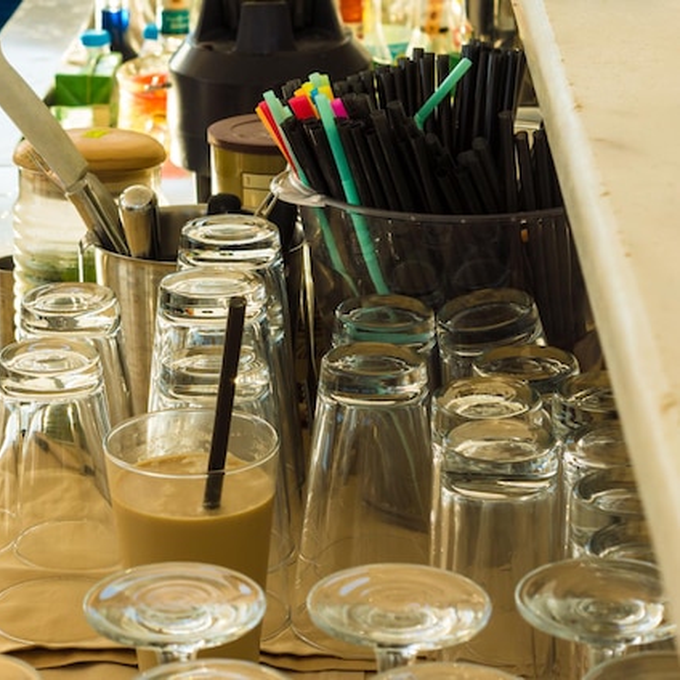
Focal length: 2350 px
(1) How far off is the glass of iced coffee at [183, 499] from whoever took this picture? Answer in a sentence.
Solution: That's 1.12 metres.
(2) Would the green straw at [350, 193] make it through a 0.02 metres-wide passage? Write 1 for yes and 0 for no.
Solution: 1
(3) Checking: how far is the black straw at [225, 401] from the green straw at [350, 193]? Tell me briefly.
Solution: Best guess: 0.23 metres.
